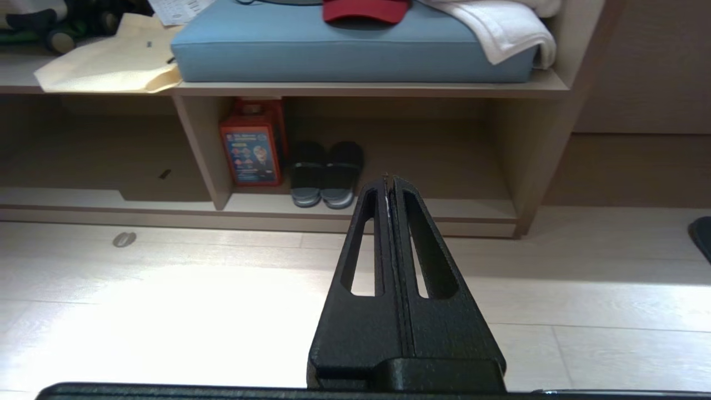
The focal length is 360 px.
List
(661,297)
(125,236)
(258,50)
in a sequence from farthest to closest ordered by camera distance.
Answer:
(125,236) → (661,297) → (258,50)

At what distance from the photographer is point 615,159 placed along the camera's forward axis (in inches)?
47.32

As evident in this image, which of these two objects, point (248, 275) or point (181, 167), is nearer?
point (248, 275)

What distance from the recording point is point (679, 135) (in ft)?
4.216

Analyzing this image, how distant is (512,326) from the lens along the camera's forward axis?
2.597 feet

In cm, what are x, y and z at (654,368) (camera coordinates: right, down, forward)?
(59.7, 33.7, 72.0)

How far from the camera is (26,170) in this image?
1.115 m

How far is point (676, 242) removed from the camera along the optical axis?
3.111 ft

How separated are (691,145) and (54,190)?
2063 millimetres

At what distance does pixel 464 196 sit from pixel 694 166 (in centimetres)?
82.2

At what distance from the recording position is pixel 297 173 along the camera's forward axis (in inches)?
40.27

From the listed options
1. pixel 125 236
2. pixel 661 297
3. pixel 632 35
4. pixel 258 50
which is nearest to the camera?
pixel 258 50

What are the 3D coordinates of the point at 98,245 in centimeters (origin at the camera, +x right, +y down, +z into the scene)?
(-71.3, 12.0, 98.1)

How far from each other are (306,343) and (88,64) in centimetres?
77.5

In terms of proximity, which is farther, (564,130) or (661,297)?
(661,297)

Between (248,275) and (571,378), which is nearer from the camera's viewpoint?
(571,378)

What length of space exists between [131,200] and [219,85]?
0.506m

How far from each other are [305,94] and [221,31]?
0.658 feet

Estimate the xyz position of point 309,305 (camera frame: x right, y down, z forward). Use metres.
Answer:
(-0.113, 0.242, 0.842)

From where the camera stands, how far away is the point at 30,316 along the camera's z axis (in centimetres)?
82.4

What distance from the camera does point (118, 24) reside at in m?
0.977

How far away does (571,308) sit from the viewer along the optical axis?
0.822m

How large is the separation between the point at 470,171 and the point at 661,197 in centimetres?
58.0
